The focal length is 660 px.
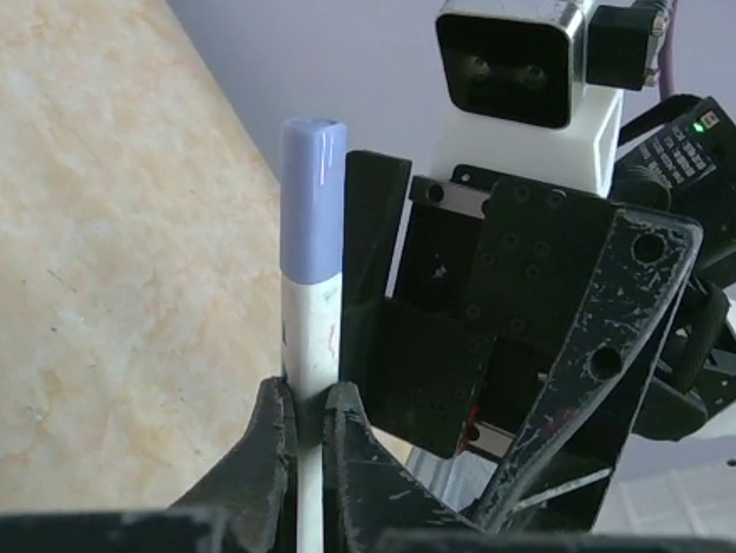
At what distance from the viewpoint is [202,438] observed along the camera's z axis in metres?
0.470

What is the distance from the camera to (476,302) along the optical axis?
8.60 inches

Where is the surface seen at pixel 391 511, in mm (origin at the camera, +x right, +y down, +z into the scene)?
(3, 28, 77)

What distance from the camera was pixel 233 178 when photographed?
686 mm

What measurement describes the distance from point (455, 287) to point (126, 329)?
0.303 metres

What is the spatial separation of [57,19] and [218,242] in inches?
9.27

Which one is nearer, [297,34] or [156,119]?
[156,119]

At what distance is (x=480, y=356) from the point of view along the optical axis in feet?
0.723

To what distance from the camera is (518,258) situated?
0.692 ft

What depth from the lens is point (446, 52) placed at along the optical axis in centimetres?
20.6

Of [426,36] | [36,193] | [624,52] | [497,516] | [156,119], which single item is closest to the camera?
[497,516]

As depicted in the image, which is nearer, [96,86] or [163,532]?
[163,532]

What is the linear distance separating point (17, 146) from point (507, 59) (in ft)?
1.255

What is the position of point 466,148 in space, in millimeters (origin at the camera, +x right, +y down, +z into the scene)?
(33, -43, 228)

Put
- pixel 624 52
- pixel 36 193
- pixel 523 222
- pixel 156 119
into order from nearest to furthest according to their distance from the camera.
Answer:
pixel 624 52 < pixel 523 222 < pixel 36 193 < pixel 156 119

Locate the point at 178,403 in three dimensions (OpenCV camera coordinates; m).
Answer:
(-0.139, 0.093, 0.466)

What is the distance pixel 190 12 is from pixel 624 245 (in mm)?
740

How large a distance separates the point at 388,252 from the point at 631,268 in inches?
2.92

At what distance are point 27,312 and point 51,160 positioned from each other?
13.6 cm

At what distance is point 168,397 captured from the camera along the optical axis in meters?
0.460

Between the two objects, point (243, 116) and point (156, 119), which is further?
point (243, 116)

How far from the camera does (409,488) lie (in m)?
0.086

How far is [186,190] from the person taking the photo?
602mm
